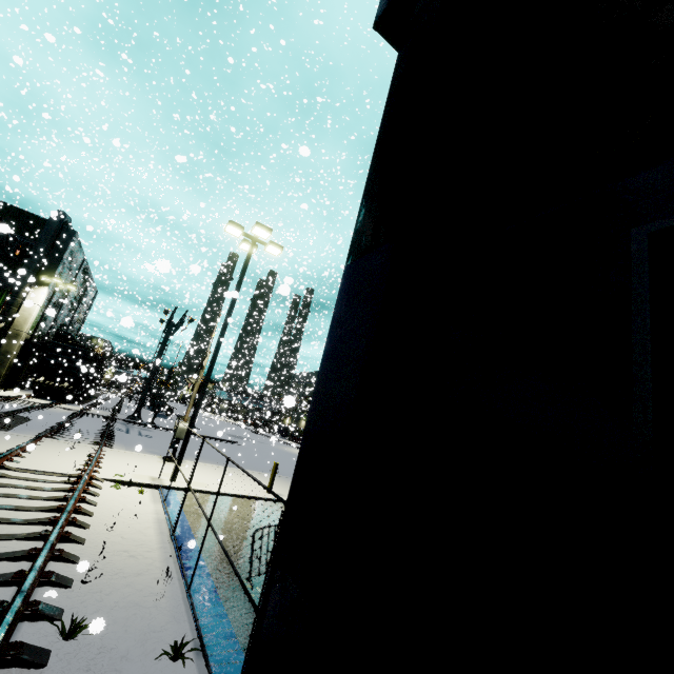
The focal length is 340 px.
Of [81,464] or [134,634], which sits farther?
[81,464]

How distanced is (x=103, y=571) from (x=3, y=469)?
6.06m

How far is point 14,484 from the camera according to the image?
26.0 ft

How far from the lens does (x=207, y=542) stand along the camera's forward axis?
751 centimetres

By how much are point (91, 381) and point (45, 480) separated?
121 feet

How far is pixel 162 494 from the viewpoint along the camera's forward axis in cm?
1005

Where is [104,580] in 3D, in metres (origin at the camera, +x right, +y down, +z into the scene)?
(-3.57, 3.75, 5.18)

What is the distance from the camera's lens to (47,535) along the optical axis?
5.76 m

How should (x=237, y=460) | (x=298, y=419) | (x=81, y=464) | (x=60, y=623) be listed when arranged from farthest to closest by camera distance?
(x=298, y=419) → (x=237, y=460) → (x=81, y=464) → (x=60, y=623)

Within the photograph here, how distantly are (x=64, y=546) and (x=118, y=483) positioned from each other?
4.38 meters

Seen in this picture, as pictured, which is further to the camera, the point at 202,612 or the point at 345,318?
the point at 202,612

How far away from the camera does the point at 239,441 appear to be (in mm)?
35875

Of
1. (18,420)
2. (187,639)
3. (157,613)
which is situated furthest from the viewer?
(18,420)

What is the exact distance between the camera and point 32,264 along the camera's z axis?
28.1 meters

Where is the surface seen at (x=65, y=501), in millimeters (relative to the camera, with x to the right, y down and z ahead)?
(-6151, 3739, 7645)

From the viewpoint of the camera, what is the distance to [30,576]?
4.24 m

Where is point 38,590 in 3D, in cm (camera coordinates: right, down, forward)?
(-393, 334, 444)

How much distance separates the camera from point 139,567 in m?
5.87

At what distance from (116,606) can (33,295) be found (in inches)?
602

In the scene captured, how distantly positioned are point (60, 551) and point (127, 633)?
206 cm

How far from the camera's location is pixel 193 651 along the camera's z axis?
165 inches

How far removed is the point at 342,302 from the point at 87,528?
691 cm
